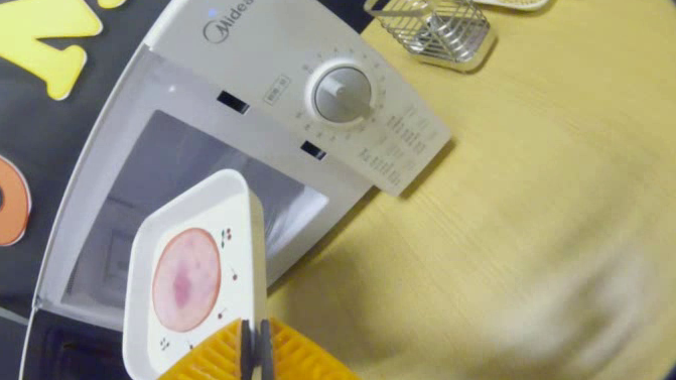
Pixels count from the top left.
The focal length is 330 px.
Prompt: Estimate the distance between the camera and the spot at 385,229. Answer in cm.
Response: approx. 30.0 cm

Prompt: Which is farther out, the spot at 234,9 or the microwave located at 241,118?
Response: the microwave located at 241,118

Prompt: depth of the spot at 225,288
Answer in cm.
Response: approx. 17.5 cm

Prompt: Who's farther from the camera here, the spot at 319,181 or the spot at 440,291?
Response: the spot at 319,181

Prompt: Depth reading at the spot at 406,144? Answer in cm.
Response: approx. 25.4 cm

